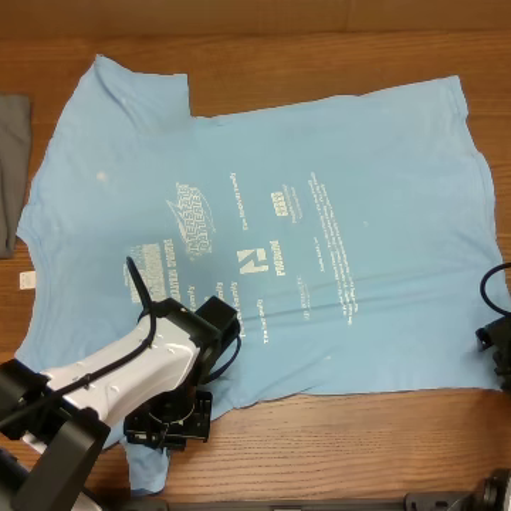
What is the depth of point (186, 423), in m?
0.77
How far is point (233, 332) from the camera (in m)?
0.76
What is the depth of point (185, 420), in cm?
75.8
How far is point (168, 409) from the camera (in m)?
0.73
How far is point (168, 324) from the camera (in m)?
0.62
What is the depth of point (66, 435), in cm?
43.8
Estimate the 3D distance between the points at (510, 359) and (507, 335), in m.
0.03
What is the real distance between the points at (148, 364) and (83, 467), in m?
0.12
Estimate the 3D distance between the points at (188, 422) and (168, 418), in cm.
3.9
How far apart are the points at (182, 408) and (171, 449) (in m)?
0.08
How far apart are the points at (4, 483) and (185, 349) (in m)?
0.20
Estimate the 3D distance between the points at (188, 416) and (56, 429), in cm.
30.0
